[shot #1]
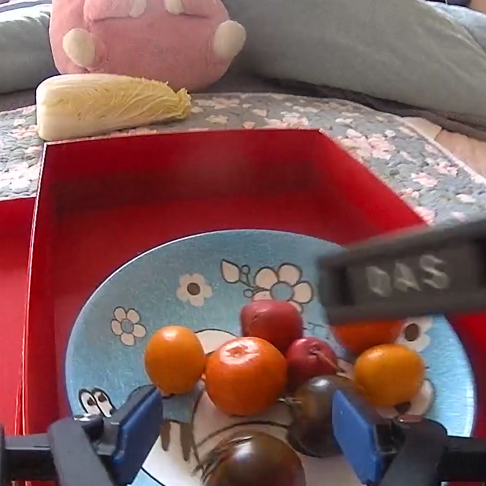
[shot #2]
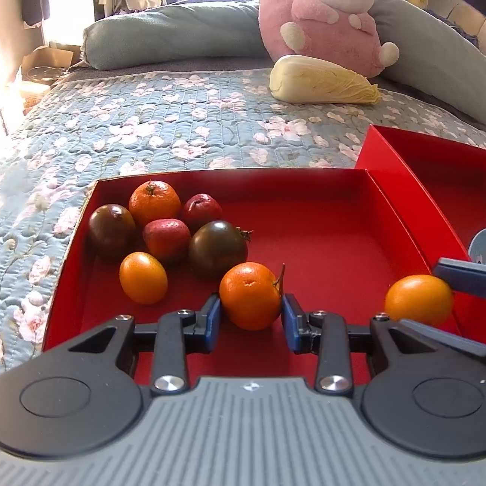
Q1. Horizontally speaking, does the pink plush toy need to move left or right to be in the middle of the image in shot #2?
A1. left

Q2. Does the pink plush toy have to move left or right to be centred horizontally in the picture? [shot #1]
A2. right

